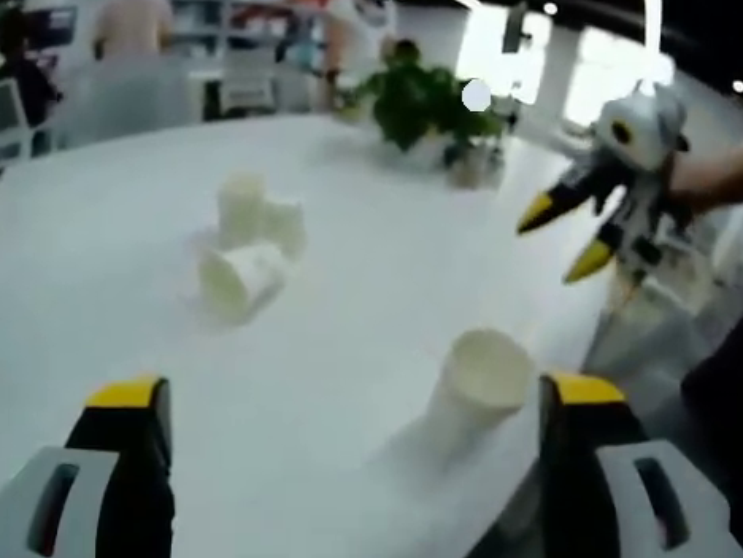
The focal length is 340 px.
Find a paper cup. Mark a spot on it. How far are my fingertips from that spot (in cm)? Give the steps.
Where the fingertips would meet: pixel (341, 367), depth ~ 12.4 cm
Paper cup: pixel (238, 279), depth ~ 33.1 cm
Ahead = object depth - fingertip depth = 33.1 - 12.4 = 20.7 cm
Right of the fingertips ~ -10.9 cm
Down from the fingertips ~ -0.8 cm
Straight-line distance = sqrt(ahead**2 + right**2 + down**2) = sqrt(20.7**2 + (-10.9)**2 + (-0.8)**2) = 23.4 cm
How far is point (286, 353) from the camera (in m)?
0.320
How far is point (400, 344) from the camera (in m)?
0.352
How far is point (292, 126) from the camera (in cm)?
112.6
